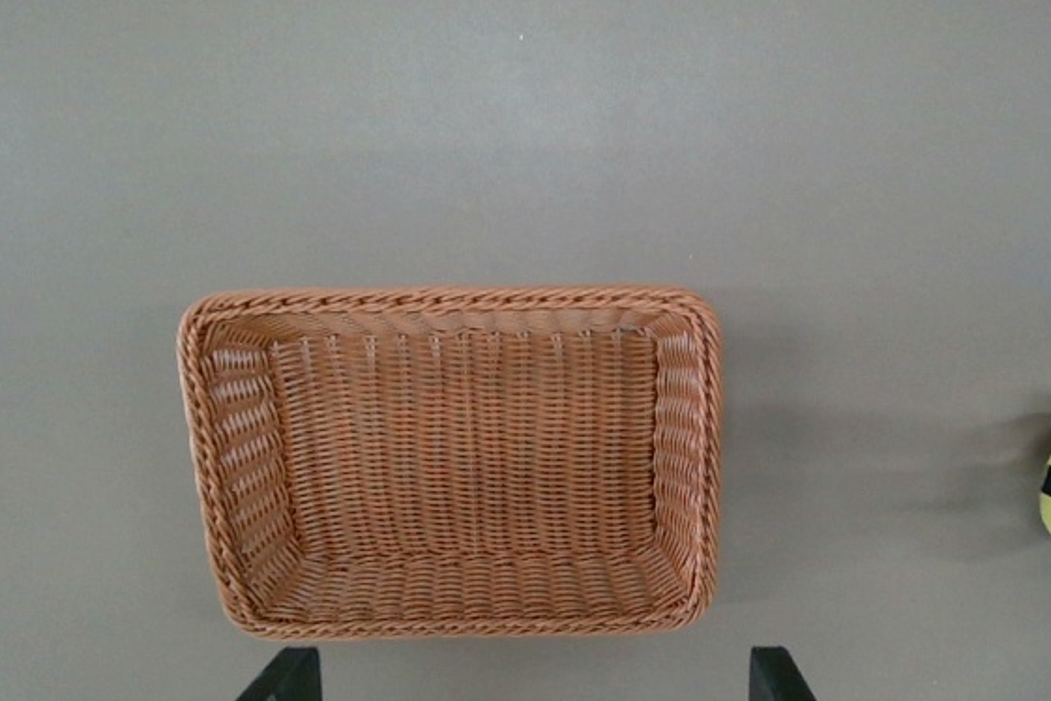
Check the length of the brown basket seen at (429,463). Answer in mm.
342 mm, roughly.

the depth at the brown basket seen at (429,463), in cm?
About 53.6 cm.

